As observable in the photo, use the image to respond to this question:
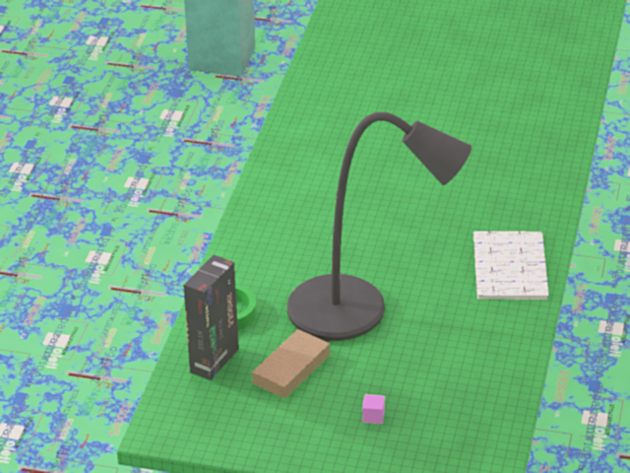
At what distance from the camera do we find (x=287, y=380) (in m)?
3.102

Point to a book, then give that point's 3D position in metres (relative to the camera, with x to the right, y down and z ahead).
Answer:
(510, 265), at (0.329, 0.049, 3.344)

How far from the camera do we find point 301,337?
318.3 cm

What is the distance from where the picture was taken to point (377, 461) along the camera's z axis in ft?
9.824

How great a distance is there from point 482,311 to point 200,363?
0.482 metres

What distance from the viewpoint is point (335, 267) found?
3207 mm

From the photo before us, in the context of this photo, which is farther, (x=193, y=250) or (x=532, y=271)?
(x=193, y=250)

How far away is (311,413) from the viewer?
3.080 metres

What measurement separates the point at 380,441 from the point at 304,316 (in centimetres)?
29.9

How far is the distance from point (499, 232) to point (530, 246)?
6.4 centimetres

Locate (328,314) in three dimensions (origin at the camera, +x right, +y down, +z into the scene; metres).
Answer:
(0.022, 0.128, 3.238)

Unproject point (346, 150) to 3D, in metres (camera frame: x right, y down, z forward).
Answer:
(0.049, -0.133, 3.060)

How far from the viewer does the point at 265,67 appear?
216.49 inches

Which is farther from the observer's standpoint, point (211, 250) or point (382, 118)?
point (211, 250)

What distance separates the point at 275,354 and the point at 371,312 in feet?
0.620

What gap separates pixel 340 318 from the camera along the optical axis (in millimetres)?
3229

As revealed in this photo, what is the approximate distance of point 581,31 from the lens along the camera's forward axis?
3.936 m

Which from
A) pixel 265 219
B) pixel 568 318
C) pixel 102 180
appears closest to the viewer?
pixel 265 219
